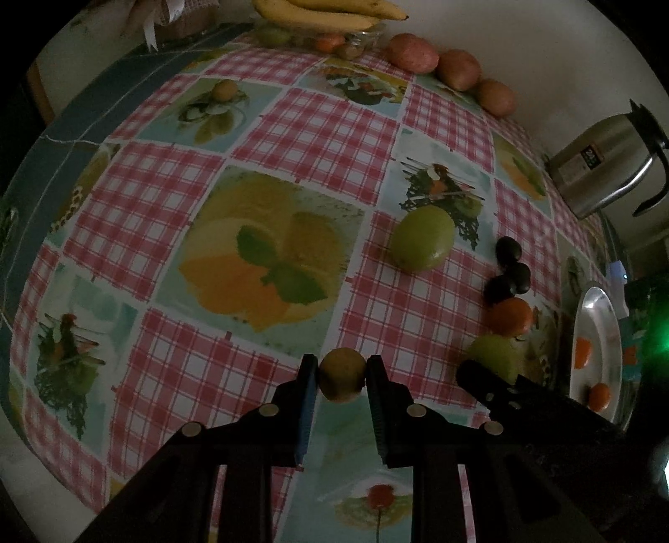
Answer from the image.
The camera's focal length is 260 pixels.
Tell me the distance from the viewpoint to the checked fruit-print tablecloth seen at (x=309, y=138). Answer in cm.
19.1 centimeters
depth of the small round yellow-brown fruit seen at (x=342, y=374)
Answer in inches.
4.2 inches
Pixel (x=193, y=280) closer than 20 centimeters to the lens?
yes
